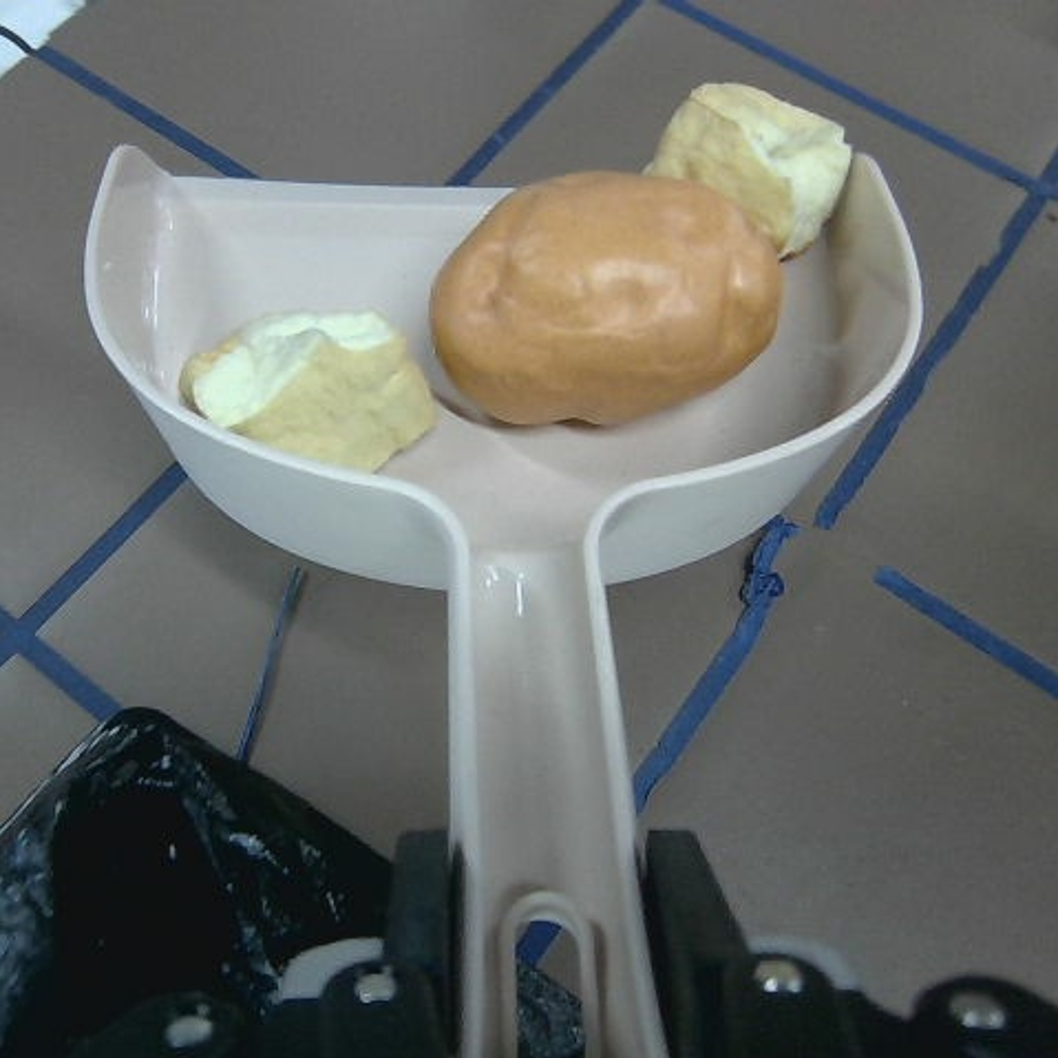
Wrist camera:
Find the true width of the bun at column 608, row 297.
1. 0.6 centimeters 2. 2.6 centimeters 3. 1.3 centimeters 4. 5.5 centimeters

4

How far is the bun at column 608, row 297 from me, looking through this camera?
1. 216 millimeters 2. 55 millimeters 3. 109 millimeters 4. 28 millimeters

1

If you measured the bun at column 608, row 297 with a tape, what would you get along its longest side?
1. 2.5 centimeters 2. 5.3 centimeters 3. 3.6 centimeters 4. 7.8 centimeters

4

